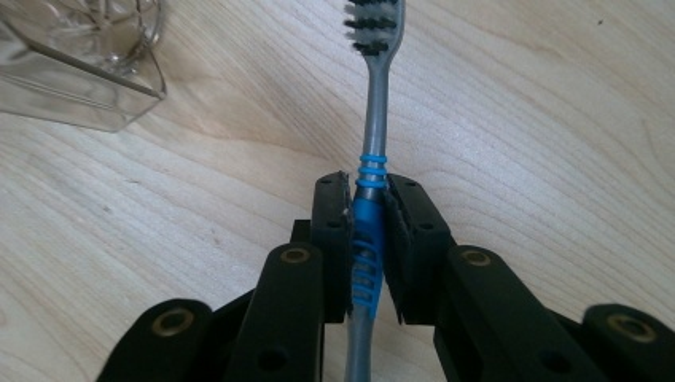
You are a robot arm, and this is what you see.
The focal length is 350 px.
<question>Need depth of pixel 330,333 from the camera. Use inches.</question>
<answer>5.3 inches from the camera.</answer>
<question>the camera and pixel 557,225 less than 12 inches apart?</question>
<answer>yes</answer>
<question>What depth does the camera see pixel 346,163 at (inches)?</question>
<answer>It's 5.7 inches away.</answer>
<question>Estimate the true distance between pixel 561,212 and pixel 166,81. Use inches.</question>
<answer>Close to 6.9 inches.</answer>
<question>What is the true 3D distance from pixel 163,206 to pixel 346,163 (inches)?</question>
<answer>3.1 inches</answer>
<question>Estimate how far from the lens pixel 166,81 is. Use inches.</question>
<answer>That's 5.6 inches.</answer>
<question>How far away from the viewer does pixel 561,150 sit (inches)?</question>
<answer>Around 5.8 inches.</answer>
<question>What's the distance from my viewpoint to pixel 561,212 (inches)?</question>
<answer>About 5.8 inches.</answer>
